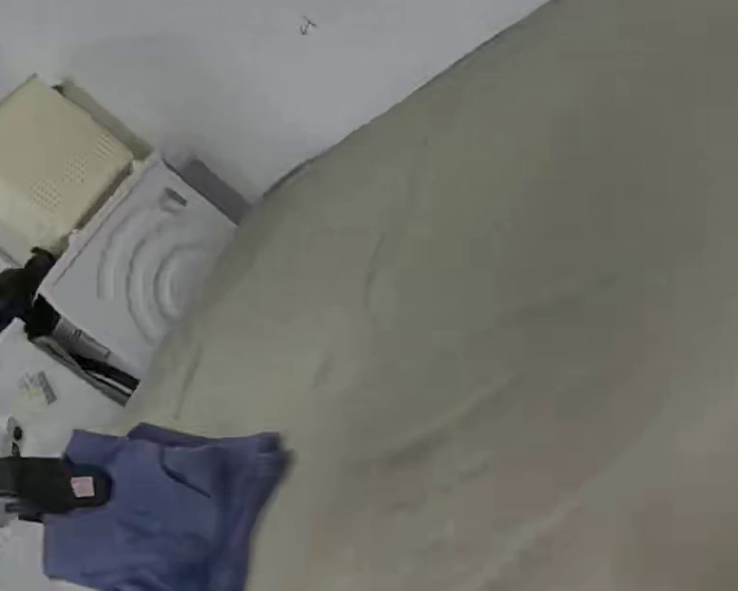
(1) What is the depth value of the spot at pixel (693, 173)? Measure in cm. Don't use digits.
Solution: twenty-nine centimetres
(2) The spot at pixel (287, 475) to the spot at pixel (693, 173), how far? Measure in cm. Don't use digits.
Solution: thirty-five centimetres
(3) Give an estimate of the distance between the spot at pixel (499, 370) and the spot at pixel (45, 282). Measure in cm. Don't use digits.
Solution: one hundred twenty-two centimetres
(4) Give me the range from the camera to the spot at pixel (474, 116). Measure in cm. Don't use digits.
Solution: sixty-seven centimetres
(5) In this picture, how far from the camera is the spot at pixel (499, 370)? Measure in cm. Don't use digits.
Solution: thirty centimetres
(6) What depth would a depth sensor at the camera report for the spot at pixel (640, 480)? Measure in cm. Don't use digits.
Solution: nineteen centimetres
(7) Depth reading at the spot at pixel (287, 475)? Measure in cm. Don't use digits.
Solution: forty centimetres
